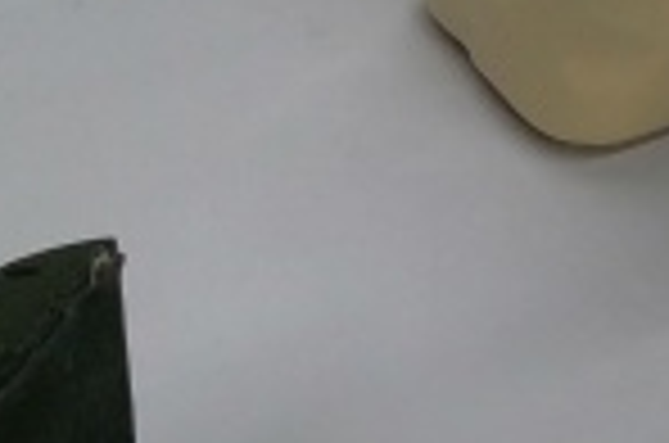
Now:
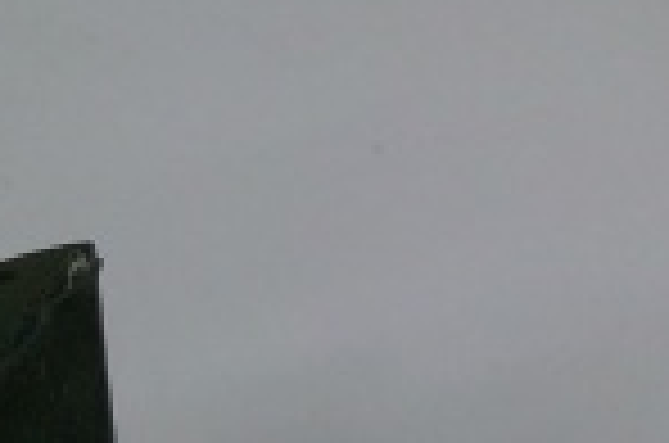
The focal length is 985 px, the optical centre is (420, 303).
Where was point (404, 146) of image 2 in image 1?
out of view
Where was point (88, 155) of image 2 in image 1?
out of view
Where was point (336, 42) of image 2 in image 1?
out of view
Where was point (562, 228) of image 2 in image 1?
out of view
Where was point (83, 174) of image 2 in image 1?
out of view
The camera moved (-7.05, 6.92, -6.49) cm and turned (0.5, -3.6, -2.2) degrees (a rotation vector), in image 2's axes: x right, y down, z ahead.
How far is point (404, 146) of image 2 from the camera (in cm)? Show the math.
In image 1: out of view, so can't triangulate
Depth by eye ≈ 25.2 cm
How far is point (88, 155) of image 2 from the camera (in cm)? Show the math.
In image 1: out of view, so can't triangulate
Depth by eye ≈ 23.6 cm
